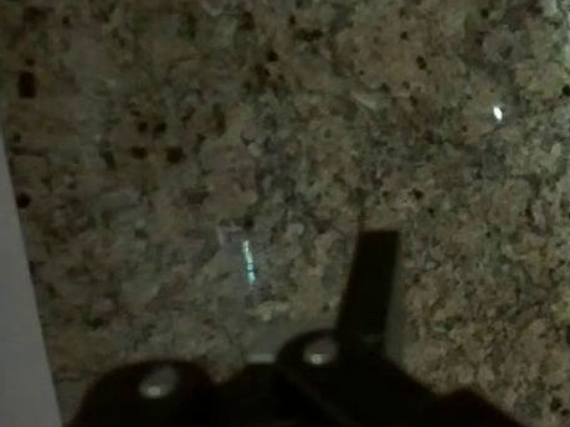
Question: What distance is point 514,144 from the camera at? (Unit: inches) A rough figure will do.
Answer: 18 inches.

Question: How far is point 95,127 from where the picture was taken? (Unit: inches) A rough figure will do.
Answer: 17 inches.

Question: Is point 215,52 less than 8 inches away from where the picture was taken? (Y/N)
Answer: N.

Question: Which is closest to the camera between point 220,337 and point 425,405?
Answer: Point 425,405.

Question: Distance of point 465,255 from the lens? (Unit: inches) A rough figure will do.
Answer: 18 inches.

Question: Determine the distance from point 427,406 to point 514,144. (Unit: inches) A rough figure will do.
Answer: 15 inches.

Question: How far apart are point 220,337 and point 215,52 in real space, point to point? (Unit: inches) A rough figure will do.
Answer: 5 inches.

